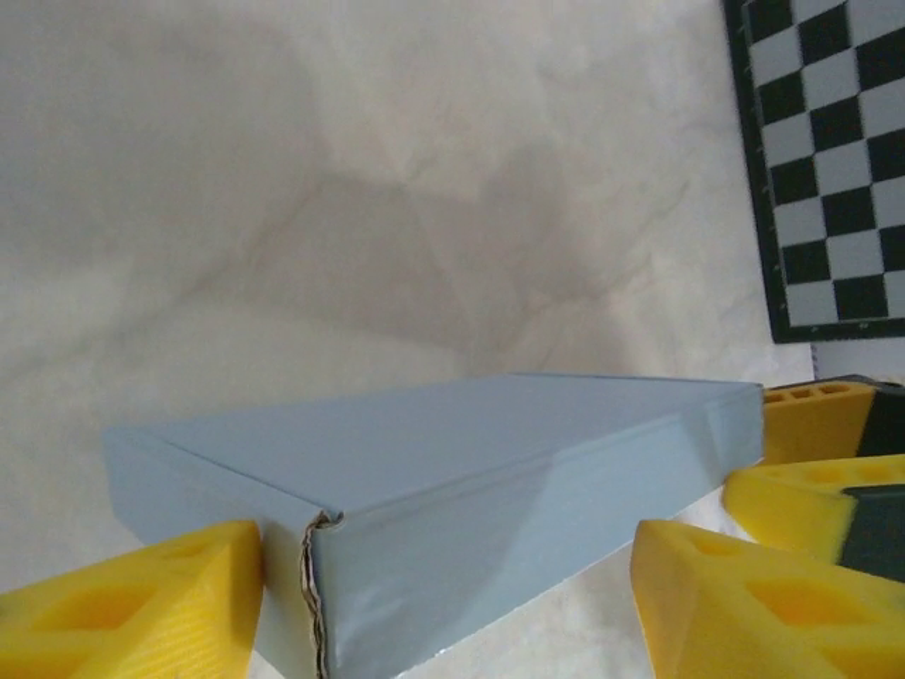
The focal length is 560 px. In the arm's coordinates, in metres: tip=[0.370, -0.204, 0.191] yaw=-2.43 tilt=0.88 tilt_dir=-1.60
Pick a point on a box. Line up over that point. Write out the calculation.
Box: at (468, 454)
Where the gripper would land: (420, 544)
Offset right in the image ≈ 0.023 m
Offset up in the image ≈ 0.014 m
Image right, in the arm's axes = (cos(yaw), sin(yaw)) = (cos(-2.43), sin(-2.43)) = (-0.757, -0.653)
Image up, in the arm's axes = (-sin(yaw), cos(yaw)) = (0.653, -0.757)
Move = offset right × image right + offset up × image up = 0.023 × (-0.757, -0.653) + 0.014 × (0.653, -0.757) = (-0.008, -0.026) m
Target = tip + move = (0.370, -0.204) + (-0.008, -0.026) = (0.362, -0.230) m
Length of the move = √((-0.008)² + (-0.026)²) = 0.027 m
Already lined up (within 0.02 m)? 0.027 ≥ 0.02, so no
